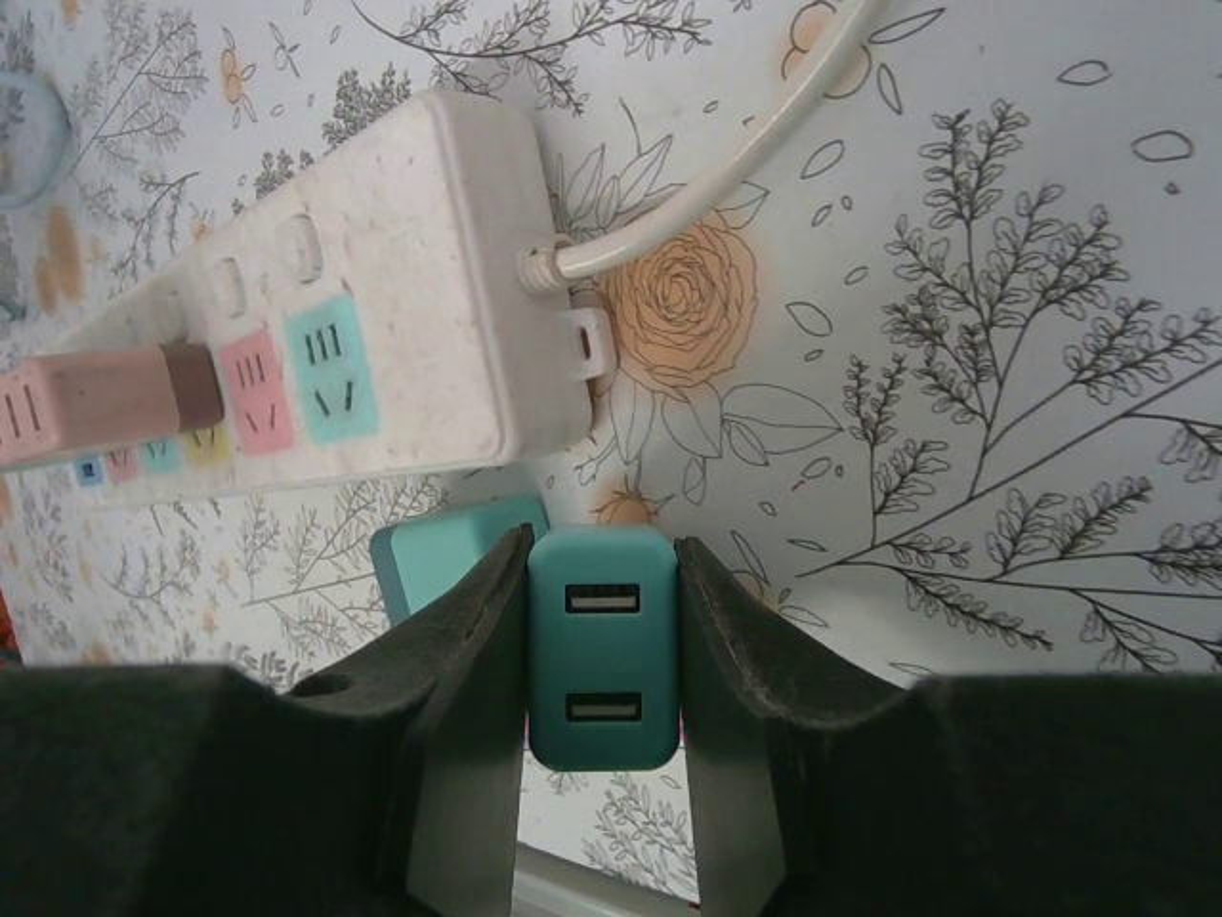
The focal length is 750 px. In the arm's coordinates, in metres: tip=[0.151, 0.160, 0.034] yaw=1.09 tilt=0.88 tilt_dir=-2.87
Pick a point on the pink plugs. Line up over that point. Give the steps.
Pink plugs: at (96, 402)
Where the gripper would land: (680, 518)
Offset right in the image ~ -0.149 m
Offset up in the image ~ 0.017 m
Image right, in the arm's axes = (cos(yaw), sin(yaw)) = (cos(1.09), sin(1.09)) = (0.462, 0.887)
Image up, in the arm's axes = (-sin(yaw), cos(yaw)) = (-0.887, 0.462)
Move = offset right * image right + offset up * image up = -0.149 * (0.462, 0.887) + 0.017 * (-0.887, 0.462) = (-0.084, -0.124) m
New position = tip + move = (0.151, 0.160) + (-0.084, -0.124) = (0.067, 0.036) m
Length of the move = sqrt((-0.084)**2 + (-0.124)**2) = 0.150 m
Already lined up (within 0.02 m)? 0.150 >= 0.02, so no
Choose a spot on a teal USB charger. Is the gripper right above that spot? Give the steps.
Teal USB charger: at (602, 660)
Where the gripper would land: (680, 518)
Offset right in the image ~ 0.019 m (measured parallel to the ground, though from here the point appears left of the landing spot)
Offset up in the image ~ -0.007 m
Image right, in the arm's axes = (cos(yaw), sin(yaw)) = (cos(1.09), sin(1.09)) = (0.462, 0.887)
Image up, in the arm's axes = (-sin(yaw), cos(yaw)) = (-0.887, 0.462)
Move = offset right * image right + offset up * image up = 0.019 * (0.462, 0.887) + (-0.007) * (-0.887, 0.462) = (0.015, 0.014) m
New position = tip + move = (0.151, 0.160) + (0.015, 0.014) = (0.166, 0.174) m
Length of the move = sqrt(0.015**2 + 0.014**2) = 0.021 m
Lined up (within 0.02 m)? 0.021 >= 0.02, so no
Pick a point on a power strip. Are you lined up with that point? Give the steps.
Power strip: at (325, 287)
Where the gripper would land: (680, 518)
Offset right in the image ~ -0.085 m
Offset up in the image ~ 0.048 m
Image right, in the arm's axes = (cos(yaw), sin(yaw)) = (cos(1.09), sin(1.09)) = (0.462, 0.887)
Image up, in the arm's axes = (-sin(yaw), cos(yaw)) = (-0.887, 0.462)
Move = offset right * image right + offset up * image up = -0.085 * (0.462, 0.887) + 0.048 * (-0.887, 0.462) = (-0.082, -0.053) m
New position = tip + move = (0.151, 0.160) + (-0.082, -0.053) = (0.069, 0.107) m
Length of the move = sqrt((-0.082)**2 + (-0.053)**2) = 0.098 m
Lined up (within 0.02 m)? 0.098 >= 0.02, so no
